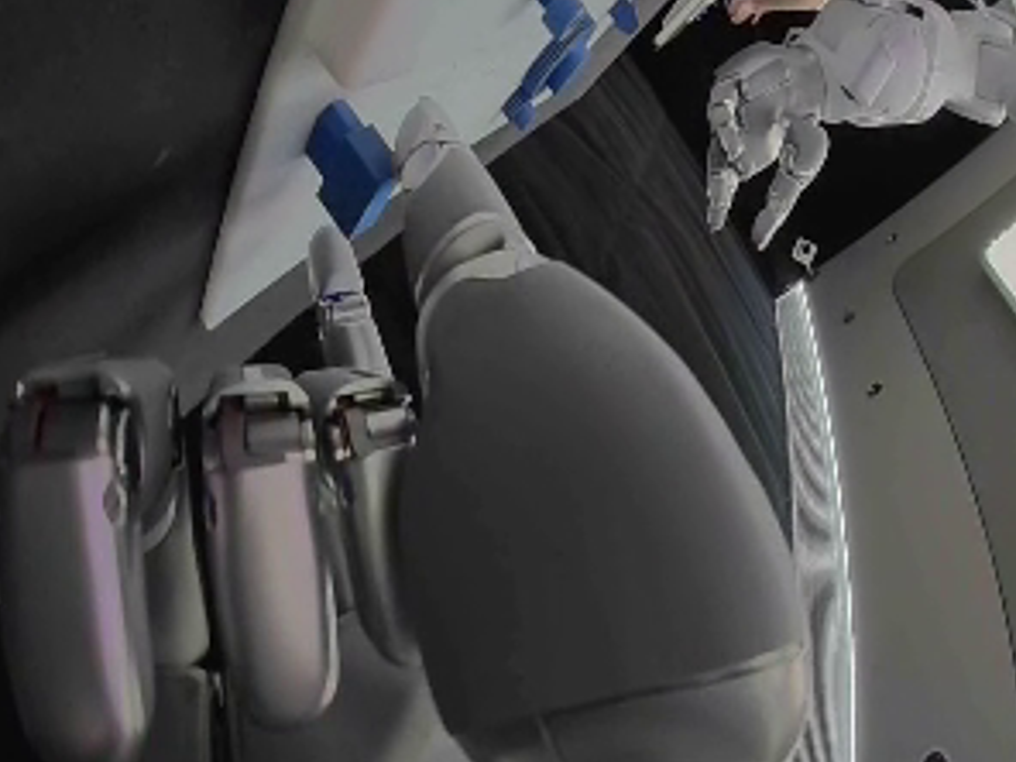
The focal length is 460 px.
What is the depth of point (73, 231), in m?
0.075
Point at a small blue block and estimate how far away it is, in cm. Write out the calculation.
Location: (355, 166)
Endpoints: (320, 196), (378, 137)
Size in the image = √((378 - 320)² + (196 - 137)²) = 83 px
Real size ≈ 2.1 cm
Distance from the camera = focal length × real size / size in the image = 460 × 2.1 / 83 = 11.6 cm
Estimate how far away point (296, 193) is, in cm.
14.6
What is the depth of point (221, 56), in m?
0.081
